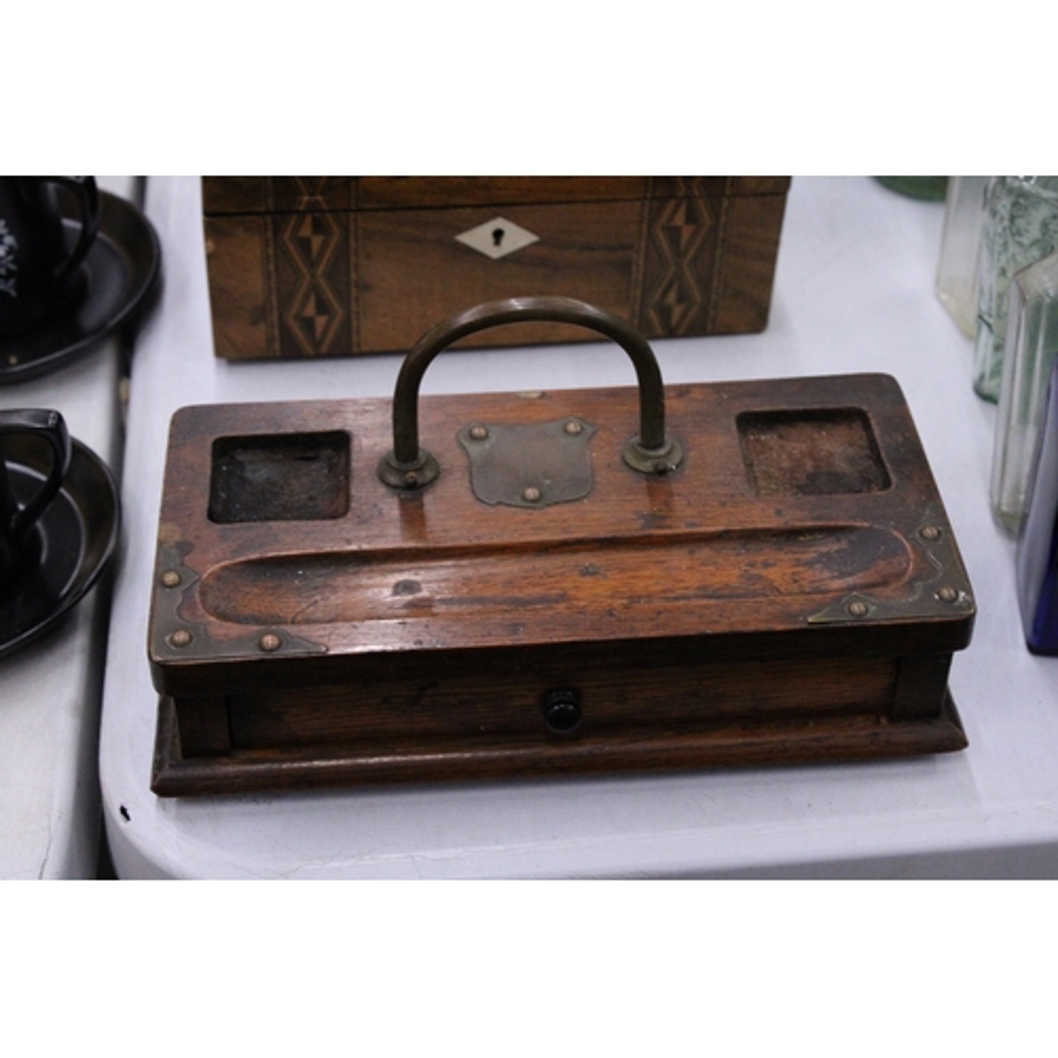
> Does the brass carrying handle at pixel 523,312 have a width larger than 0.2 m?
No.
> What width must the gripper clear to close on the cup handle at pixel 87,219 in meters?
0.029 m.
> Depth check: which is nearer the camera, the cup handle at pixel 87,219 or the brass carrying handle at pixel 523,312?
The brass carrying handle.
